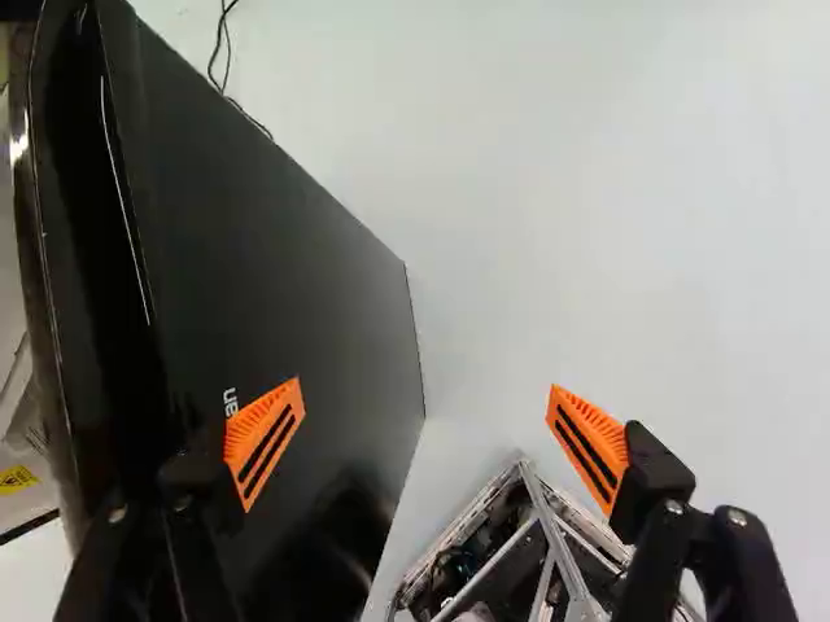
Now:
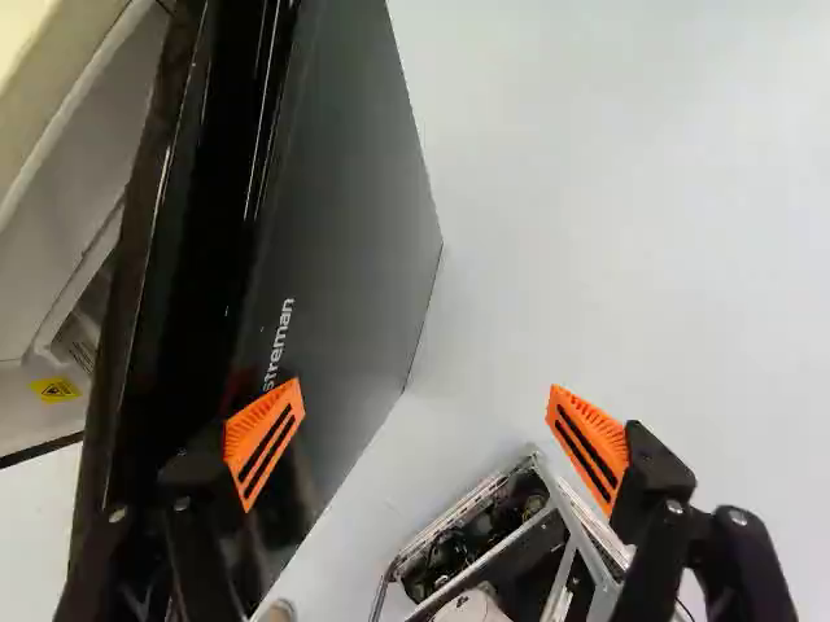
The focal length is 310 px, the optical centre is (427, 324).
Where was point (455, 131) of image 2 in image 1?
[402, 155]
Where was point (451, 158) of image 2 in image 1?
[402, 182]
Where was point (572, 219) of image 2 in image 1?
[527, 224]
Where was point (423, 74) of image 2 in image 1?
[364, 106]
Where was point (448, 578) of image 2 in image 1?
[450, 600]
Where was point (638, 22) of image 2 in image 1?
[563, 25]
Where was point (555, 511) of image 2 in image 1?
[538, 522]
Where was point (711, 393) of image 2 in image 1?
[691, 375]
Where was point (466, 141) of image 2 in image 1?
[414, 164]
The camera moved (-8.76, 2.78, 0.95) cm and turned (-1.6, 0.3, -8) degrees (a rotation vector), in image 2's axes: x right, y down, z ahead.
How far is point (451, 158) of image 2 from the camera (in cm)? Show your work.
Same point in image 1: (402, 182)
Lens distortion: small
Corrected for the turn = (402, 182) rotated by (1.6, -0.3, 8) degrees = (421, 169)
Disparity in x = 421 - 451 = -30 px
Pixels from centre = 421 - 427 = -6 px
Depth = (focal length * move right - pixels from centre * move ahead) / disparity = (310 * (-8.76) - (-6) * 0.95) / (-30) = (-2715.6 - (-5.7)) / (-30) = -2709.9 / (-30) = 90.3 cm
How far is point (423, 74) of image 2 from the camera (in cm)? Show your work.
Same point in image 1: (364, 106)
Lens distortion: small
Corrected for the turn = (364, 106) rotated by (1.6, -0.3, 8) degrees = (393, 86)
Disparity in x = 393 - 423 = -30 px
Pixels from centre = 393 - 427 = -34 px
Depth = (focal length * move right - pixels from centre * move ahead) / disparity = (310 * (-8.76) - (-34) * 0.95) / (-30) = (-2715.6 - (-32.3)) / (-30) = -2683.3 / (-30) = 89.4 cm
